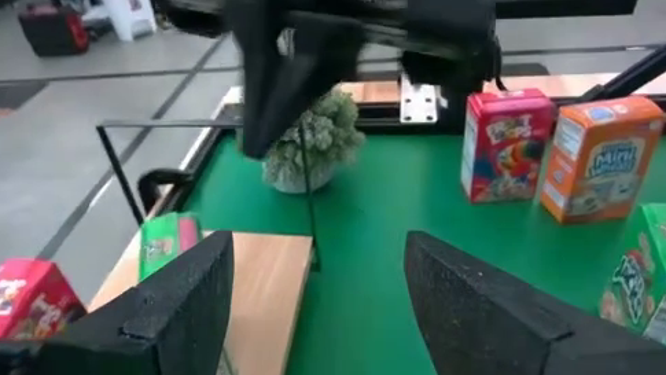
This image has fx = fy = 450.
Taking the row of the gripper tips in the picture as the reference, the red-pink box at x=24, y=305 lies below it.
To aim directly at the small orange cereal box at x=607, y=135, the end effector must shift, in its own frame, down.
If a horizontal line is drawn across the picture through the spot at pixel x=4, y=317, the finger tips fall above it.
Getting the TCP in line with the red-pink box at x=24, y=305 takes 0.170 m to the left and 0.117 m down.
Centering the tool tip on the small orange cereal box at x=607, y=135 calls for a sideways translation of 0.290 m to the right.
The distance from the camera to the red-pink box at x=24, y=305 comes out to 0.275 m.
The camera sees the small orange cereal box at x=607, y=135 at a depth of 0.405 m.
